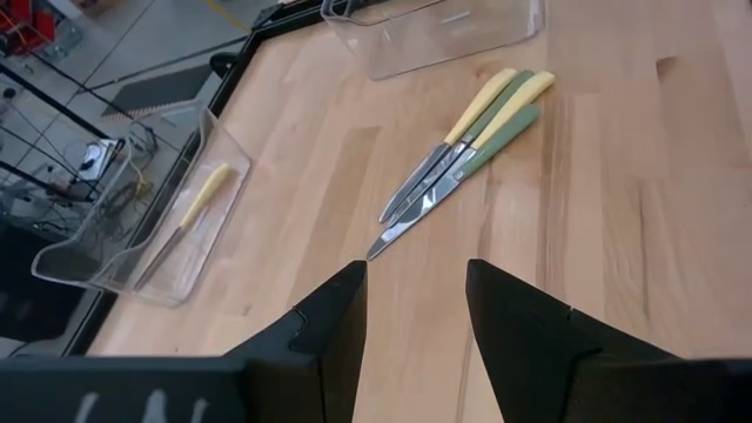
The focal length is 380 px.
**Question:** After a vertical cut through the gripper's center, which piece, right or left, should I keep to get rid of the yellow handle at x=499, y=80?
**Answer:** left

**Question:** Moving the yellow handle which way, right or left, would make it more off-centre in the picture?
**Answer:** right

